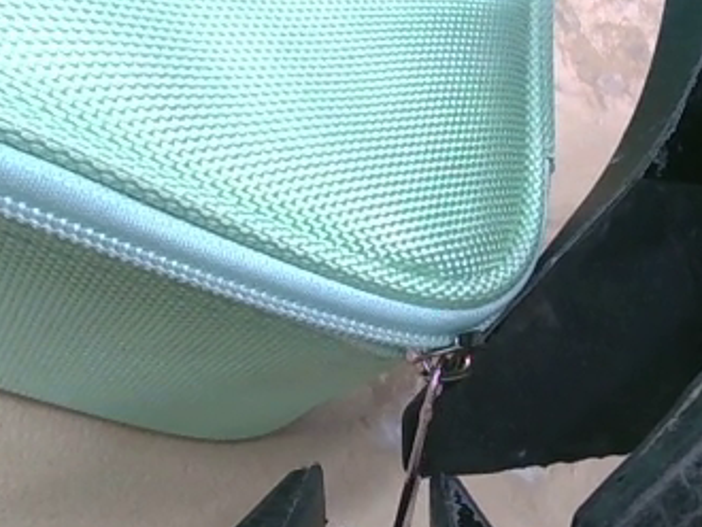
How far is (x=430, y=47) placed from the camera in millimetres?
147

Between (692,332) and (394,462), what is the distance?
97mm

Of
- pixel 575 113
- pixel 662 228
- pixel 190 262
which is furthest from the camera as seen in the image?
pixel 575 113

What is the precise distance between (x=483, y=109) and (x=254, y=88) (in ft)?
0.149

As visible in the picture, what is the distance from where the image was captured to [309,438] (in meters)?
0.213

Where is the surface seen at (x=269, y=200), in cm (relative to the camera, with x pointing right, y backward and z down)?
(-1.1, -11.6, -0.8)

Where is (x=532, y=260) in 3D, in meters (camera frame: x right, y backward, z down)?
(0.031, -0.142, 0.000)

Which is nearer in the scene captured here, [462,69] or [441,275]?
[441,275]

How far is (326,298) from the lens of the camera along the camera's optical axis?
0.393 feet

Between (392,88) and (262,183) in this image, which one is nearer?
(262,183)

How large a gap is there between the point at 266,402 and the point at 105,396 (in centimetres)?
3.2

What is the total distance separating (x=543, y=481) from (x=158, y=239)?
180 millimetres

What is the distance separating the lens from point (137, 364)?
152 millimetres

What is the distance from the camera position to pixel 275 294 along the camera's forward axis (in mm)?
117

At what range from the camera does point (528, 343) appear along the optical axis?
0.481ft

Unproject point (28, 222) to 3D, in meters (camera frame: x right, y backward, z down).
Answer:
(-0.039, -0.105, -0.005)

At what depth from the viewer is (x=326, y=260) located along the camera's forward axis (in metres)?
0.118

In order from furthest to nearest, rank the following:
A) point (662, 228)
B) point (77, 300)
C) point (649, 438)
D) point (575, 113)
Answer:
point (575, 113)
point (662, 228)
point (77, 300)
point (649, 438)

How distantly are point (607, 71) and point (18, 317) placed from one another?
0.293 metres

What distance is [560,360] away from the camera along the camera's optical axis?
148 millimetres

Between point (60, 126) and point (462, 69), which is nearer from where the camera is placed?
point (60, 126)

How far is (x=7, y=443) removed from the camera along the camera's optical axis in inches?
6.90

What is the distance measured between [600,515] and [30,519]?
0.130m
